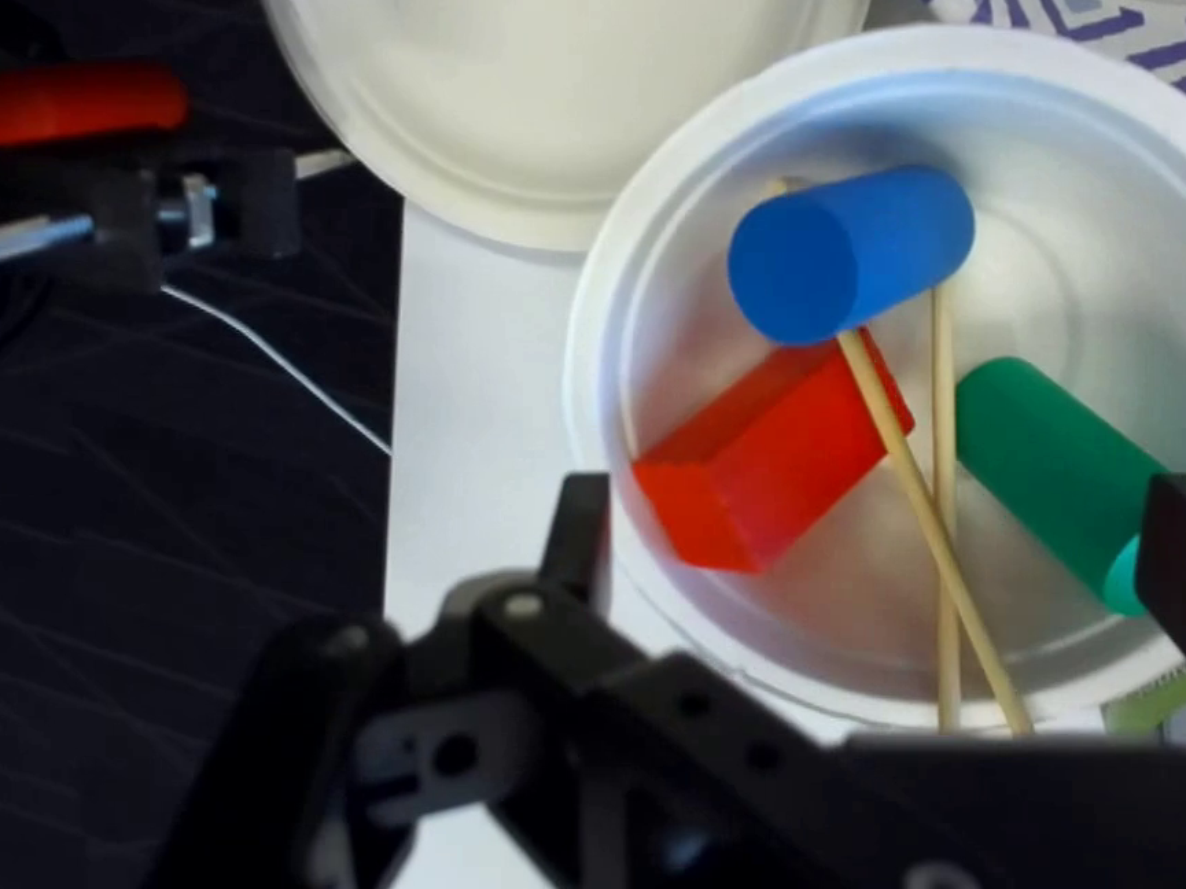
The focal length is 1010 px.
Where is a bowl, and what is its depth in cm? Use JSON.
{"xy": [1144, 276], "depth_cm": 22.9}
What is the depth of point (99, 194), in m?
0.186
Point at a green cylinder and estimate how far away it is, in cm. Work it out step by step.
Location: (1045, 454)
Edges: (1025, 526), (1115, 430)
Size in the image = sqrt((1115 - 1025)^2 + (526 - 430)^2) = 132 px
True size ≈ 2.8 cm
Depth = focal length * true size / size in the image = 1010 * 2.8 / 132 = 21.4 cm
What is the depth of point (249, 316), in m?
1.292
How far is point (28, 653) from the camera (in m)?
1.596
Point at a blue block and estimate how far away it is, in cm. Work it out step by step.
Location: (844, 246)
Edges: (830, 184), (874, 316)
Size in the image = sqrt((874 - 830)^2 + (316 - 184)^2) = 139 px
True size ≈ 2.7 cm
Depth = focal length * true size / size in the image = 1010 * 2.7 / 139 = 19.6 cm
